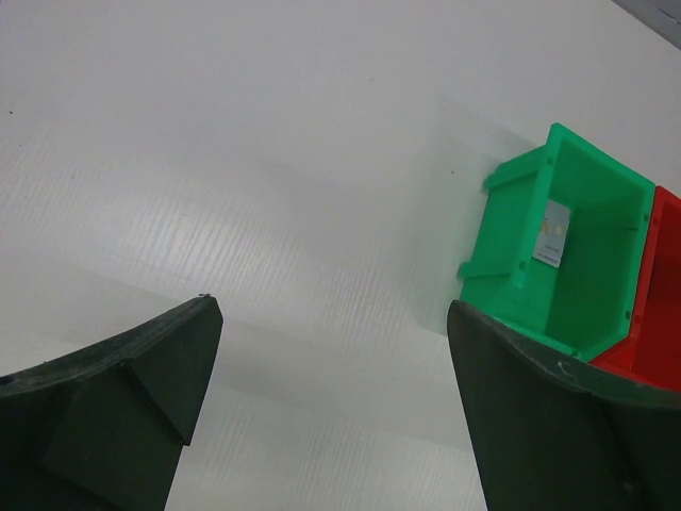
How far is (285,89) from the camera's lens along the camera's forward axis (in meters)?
0.335

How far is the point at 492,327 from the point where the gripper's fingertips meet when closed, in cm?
5.9

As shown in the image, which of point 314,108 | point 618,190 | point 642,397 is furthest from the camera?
point 618,190

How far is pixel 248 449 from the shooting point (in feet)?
1.000

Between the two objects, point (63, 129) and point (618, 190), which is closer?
point (63, 129)

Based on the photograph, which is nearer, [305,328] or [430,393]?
[305,328]

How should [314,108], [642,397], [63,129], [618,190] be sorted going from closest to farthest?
[642,397] < [63,129] < [314,108] < [618,190]

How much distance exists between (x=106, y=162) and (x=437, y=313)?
11.06 inches

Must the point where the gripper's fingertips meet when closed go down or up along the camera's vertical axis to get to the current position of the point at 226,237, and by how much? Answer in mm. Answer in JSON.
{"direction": "up", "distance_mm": 29}

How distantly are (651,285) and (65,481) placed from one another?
527 mm

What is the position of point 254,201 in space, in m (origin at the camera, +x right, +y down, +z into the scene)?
(-0.069, -0.041, 0.320)

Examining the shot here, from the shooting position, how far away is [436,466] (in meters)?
0.350

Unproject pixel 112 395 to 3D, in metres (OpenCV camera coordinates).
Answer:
(-0.046, 0.028, 0.082)

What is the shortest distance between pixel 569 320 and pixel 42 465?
0.397 metres

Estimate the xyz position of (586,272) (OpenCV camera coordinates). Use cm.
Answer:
(22.0, 1.6, 37.8)

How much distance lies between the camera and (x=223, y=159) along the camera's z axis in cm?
31.5

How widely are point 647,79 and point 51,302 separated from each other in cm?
62.9

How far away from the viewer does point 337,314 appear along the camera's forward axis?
33.3 centimetres

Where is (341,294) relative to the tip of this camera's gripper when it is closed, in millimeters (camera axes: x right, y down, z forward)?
(2, 15, 186)

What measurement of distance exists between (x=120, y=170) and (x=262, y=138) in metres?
0.104

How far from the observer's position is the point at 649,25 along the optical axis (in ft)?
1.638

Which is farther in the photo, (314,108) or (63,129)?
(314,108)

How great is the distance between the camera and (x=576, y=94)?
44.1 cm

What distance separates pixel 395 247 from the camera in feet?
1.163

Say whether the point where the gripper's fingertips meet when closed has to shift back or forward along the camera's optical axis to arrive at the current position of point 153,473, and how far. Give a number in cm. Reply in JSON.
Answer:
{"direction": "back", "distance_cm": 5.0}

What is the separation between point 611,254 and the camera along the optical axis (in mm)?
361

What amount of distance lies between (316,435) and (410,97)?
0.968 feet
